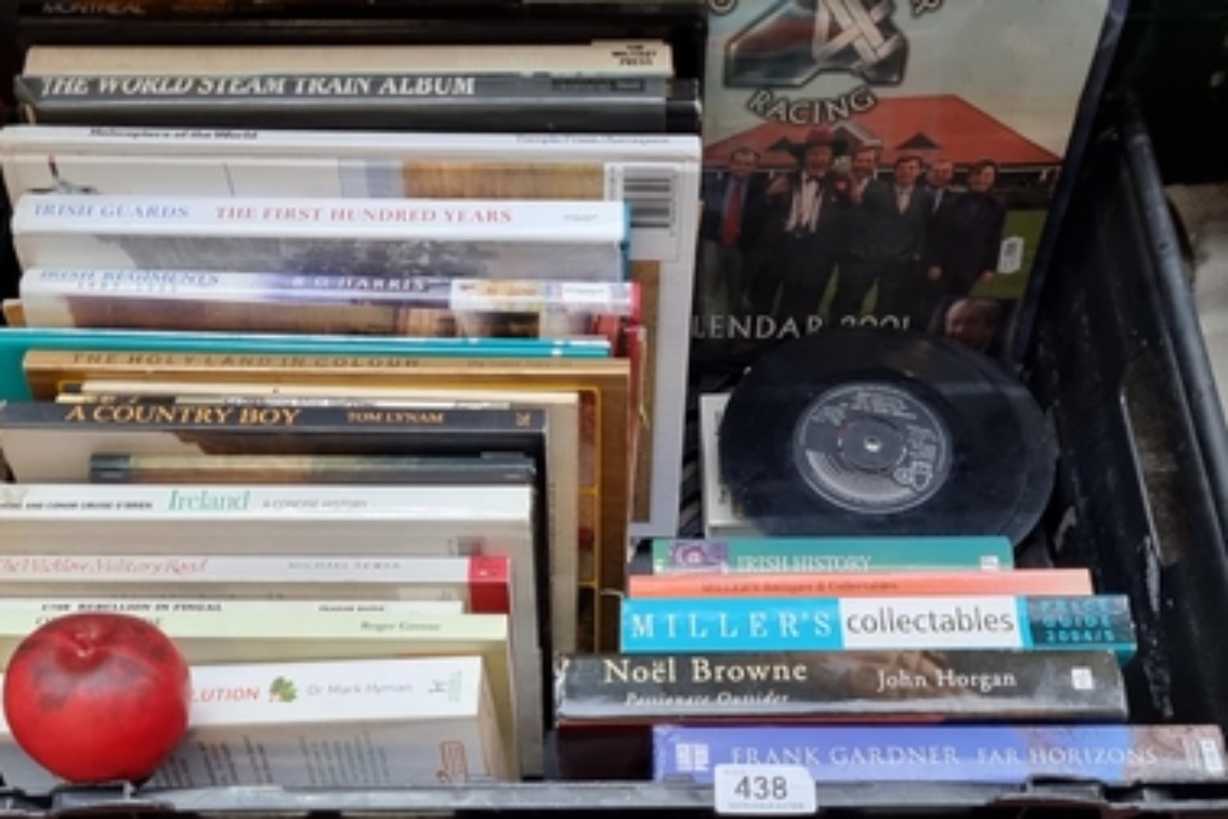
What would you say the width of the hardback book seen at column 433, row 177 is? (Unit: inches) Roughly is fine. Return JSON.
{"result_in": 7}
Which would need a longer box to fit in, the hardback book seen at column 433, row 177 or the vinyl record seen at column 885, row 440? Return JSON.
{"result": "hardback book"}
